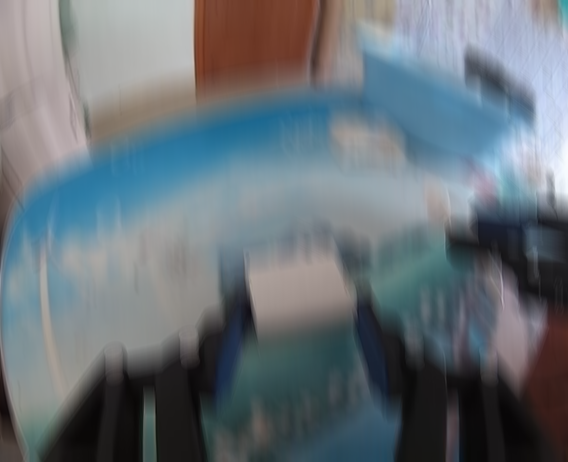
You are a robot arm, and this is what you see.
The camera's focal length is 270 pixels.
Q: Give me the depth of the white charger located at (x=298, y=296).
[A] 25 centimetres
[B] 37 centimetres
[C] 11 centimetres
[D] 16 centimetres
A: C
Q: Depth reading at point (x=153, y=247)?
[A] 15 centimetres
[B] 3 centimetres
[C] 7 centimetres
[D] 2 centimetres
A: A
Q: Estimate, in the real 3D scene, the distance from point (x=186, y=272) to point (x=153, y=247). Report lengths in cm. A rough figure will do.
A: 3 centimetres
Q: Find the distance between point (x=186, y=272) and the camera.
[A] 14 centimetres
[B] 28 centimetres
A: A
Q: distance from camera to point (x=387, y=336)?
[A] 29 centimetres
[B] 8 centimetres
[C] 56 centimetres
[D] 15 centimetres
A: B
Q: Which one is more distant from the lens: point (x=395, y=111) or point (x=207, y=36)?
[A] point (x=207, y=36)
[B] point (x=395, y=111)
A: A
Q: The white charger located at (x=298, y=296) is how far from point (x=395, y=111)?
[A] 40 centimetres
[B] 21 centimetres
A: B
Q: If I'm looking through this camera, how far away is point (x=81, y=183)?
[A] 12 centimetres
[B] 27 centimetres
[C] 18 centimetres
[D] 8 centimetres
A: C
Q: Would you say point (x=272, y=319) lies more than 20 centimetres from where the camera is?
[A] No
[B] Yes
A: A
